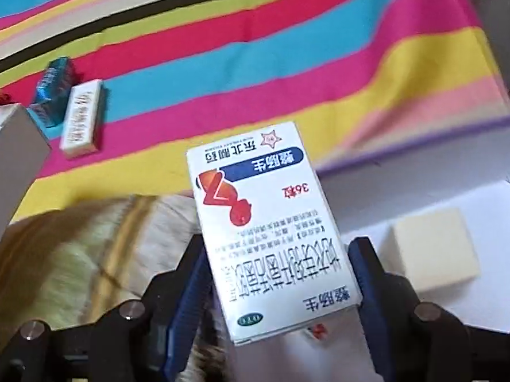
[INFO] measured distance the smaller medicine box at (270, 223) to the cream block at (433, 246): 14.2 centimetres
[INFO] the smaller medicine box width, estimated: 4.0 centimetres
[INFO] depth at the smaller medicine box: 10.6 centimetres
